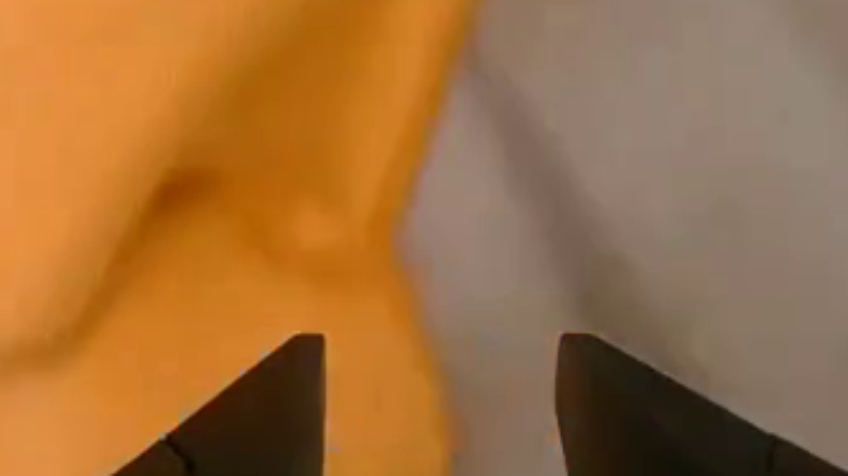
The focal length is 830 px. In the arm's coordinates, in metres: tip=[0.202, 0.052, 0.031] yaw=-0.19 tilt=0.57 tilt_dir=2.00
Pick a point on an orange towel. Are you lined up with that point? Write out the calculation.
Orange towel: pixel (44, 189)
Where the gripper would land: (525, 344)
Error right in the image ≈ -0.086 m
Error up in the image ≈ 0.029 m
Image right, in the arm's axes = (cos(yaw), sin(yaw)) = (cos(-0.19), sin(-0.19)) = (0.982, -0.189)
Image up, in the arm's axes = (-sin(yaw), cos(yaw)) = (0.189, 0.982)
Move = error right × image right + error up × image up = -0.086 × (0.982, -0.189) + 0.029 × (0.189, 0.982) = (-0.079, 0.045) m
Target = tip + move = (0.202, 0.052) + (-0.079, 0.045) = (0.123, 0.097) m
Distance to move = √((-0.079)² + 0.045²) = 0.091 m
Lined up (within 0.02 m)? 0.091 ≥ 0.02, so no
